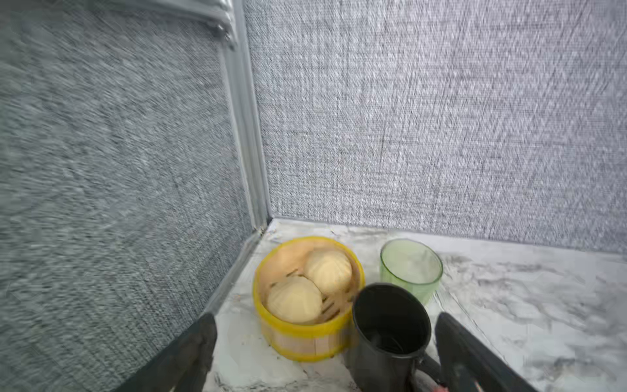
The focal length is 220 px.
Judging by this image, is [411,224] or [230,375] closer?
[230,375]

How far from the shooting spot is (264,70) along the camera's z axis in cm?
43.8

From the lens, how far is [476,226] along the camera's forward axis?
0.508 meters

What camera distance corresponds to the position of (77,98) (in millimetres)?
209

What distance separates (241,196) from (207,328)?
0.442m

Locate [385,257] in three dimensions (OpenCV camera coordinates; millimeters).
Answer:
(95, 78, 321)

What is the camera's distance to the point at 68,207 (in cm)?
20.8

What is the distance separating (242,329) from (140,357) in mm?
132

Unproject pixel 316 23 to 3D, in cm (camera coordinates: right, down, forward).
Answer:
(-0.7, -29.5, 39.0)

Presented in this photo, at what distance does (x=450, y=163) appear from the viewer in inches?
18.43

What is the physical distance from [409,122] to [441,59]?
10.8 centimetres

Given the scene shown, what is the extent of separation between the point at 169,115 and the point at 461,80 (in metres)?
0.487

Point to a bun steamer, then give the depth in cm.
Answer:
(305,335), 25.1 cm

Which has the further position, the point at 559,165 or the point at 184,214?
the point at 559,165

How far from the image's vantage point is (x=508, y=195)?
475 millimetres

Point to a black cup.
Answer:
(386, 326)

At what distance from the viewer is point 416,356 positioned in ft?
0.660

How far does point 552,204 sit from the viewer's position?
0.468 metres

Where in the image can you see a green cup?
(410, 268)

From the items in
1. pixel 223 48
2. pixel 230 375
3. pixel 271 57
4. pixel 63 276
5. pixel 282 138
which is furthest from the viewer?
pixel 282 138
